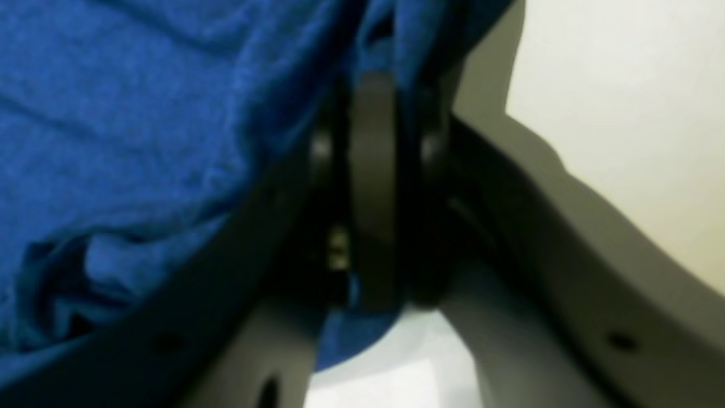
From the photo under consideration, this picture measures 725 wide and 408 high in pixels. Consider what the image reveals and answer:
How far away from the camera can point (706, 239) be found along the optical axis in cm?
8.7

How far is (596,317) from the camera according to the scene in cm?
6.1

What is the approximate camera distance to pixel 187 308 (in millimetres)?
67

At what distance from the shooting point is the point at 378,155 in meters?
0.090

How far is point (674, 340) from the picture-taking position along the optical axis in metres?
0.057

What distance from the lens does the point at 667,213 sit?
0.090m

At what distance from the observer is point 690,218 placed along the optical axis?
0.289 feet
